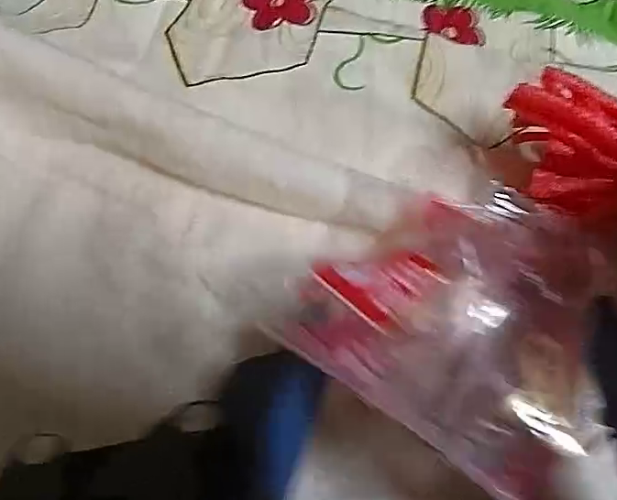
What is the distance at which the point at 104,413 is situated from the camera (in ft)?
0.382

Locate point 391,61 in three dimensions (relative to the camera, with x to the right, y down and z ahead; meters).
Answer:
(0.027, -0.064, 0.185)

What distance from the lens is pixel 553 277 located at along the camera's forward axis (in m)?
0.128

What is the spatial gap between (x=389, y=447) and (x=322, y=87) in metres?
0.111

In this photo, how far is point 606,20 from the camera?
220mm

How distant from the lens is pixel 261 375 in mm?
99

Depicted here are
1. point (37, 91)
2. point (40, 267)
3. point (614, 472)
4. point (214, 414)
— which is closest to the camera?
point (214, 414)

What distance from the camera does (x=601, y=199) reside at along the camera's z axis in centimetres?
13.1

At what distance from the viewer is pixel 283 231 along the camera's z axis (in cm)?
14.5

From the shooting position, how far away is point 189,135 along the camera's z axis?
0.492 feet

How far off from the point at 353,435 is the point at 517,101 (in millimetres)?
94

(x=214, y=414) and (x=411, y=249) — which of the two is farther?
(x=411, y=249)

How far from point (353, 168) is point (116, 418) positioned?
0.090 meters

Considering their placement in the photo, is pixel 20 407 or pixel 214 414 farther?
pixel 20 407

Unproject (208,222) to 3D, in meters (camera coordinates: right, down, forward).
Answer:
(-0.026, -0.006, 0.145)

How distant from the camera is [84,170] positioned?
0.497ft

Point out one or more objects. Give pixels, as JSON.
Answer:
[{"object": "clear plastic cup", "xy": [461, 332]}]

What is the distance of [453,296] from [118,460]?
0.263ft
